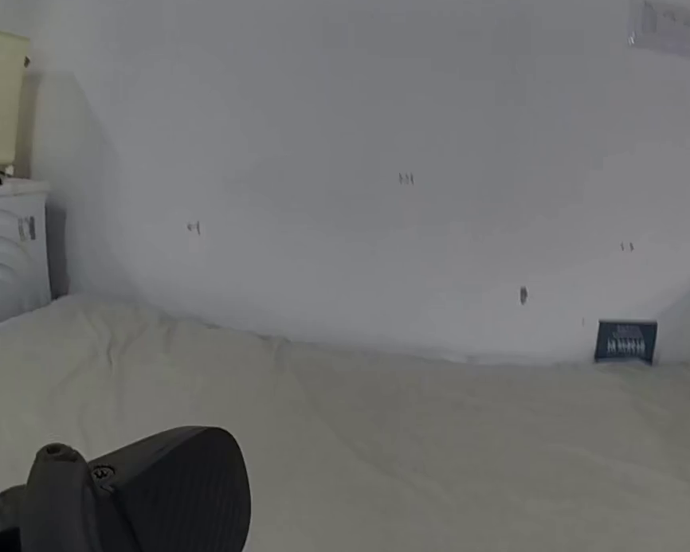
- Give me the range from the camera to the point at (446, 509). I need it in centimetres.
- 60.5 cm
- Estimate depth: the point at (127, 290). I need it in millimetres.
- 1505 mm
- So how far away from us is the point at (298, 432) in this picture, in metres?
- 0.817 m
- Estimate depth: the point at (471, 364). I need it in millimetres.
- 1138 mm
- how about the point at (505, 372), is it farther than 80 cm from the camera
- Yes
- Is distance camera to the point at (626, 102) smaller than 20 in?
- No
